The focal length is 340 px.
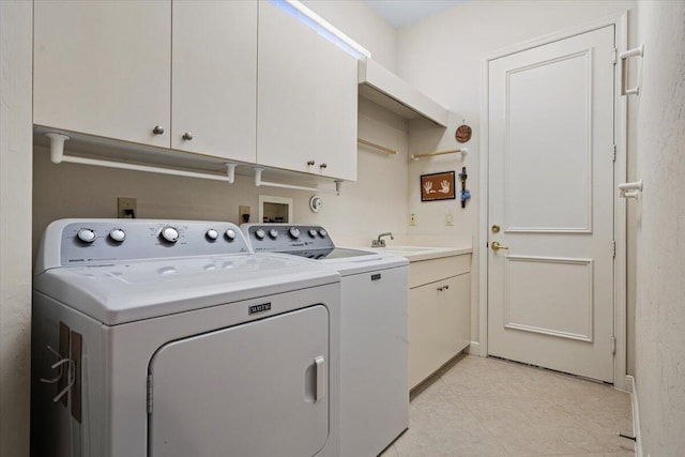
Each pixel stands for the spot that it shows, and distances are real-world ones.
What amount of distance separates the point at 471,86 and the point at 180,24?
2.38 m

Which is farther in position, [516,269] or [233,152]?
[516,269]

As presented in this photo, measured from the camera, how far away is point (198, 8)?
4.29 feet

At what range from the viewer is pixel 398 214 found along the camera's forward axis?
3.13 metres

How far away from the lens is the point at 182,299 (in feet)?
2.60

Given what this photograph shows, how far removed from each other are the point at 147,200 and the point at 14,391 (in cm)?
83

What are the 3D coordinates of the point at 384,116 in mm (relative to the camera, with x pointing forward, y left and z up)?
(2908, -362, 963)

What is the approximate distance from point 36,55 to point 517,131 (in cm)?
278

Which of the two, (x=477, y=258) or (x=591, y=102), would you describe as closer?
(x=591, y=102)

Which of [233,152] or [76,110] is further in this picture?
[233,152]

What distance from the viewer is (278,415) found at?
3.35 ft

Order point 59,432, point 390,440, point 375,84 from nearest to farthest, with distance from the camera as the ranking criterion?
point 59,432 < point 390,440 < point 375,84

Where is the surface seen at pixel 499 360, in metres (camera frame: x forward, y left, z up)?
(2.67, -1.24, -1.04)

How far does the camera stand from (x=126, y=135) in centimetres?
115

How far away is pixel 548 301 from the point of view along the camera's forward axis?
249 centimetres

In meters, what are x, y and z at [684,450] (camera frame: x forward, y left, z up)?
(0.60, -0.61, -0.39)

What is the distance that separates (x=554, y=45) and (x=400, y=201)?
1.63m

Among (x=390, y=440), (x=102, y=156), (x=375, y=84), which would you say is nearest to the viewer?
(x=102, y=156)

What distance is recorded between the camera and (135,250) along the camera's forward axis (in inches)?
48.0

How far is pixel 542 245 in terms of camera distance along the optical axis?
2.52 metres

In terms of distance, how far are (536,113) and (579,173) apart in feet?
1.79

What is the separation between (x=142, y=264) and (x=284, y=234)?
0.81 meters

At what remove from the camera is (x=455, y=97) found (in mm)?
2963
